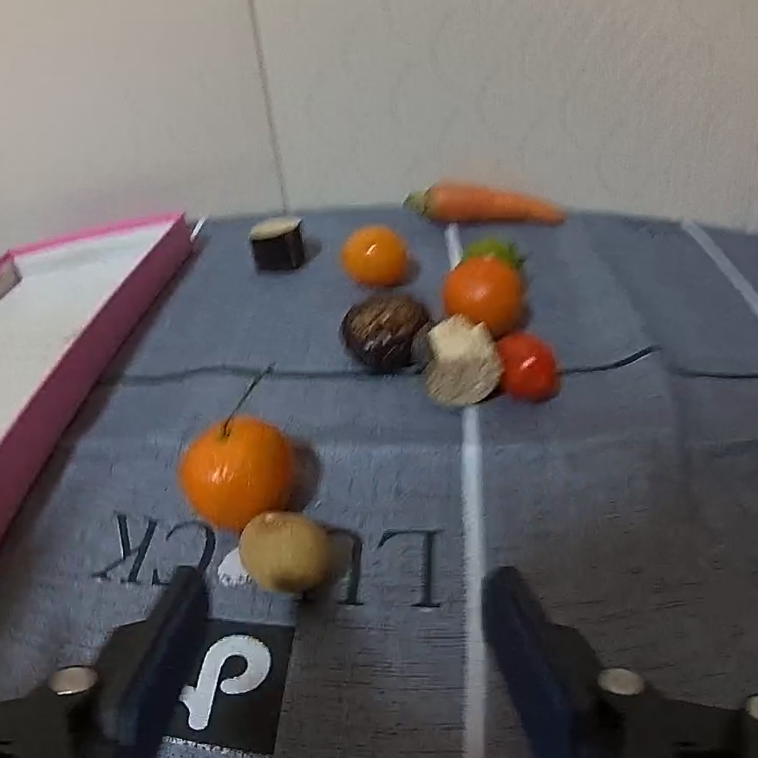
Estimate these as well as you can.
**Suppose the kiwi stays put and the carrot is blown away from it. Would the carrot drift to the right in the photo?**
yes

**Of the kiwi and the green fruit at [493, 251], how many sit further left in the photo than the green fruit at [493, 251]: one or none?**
one

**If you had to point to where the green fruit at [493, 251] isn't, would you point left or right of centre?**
left

